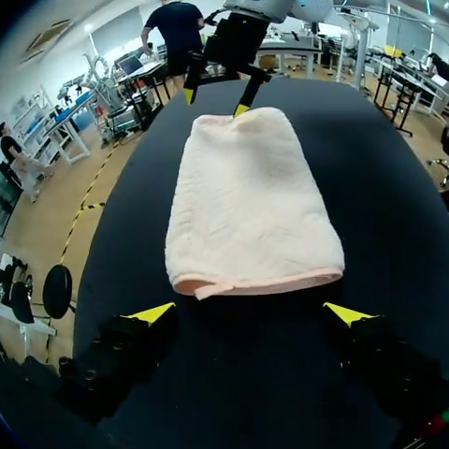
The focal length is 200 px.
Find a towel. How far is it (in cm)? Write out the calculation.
Location: (253, 201)
Endpoints: (170, 213), (320, 194)
Apparent span = sqrt((320 - 170)**2 + (213 - 194)**2) = 151 px
True span ~ 18.2 cm
Depth = focal length * true span / apparent span = 200 * 18.2 / 151 = 24.1 cm
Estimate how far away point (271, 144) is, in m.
0.299
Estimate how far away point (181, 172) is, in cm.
26.4
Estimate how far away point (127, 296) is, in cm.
22.1
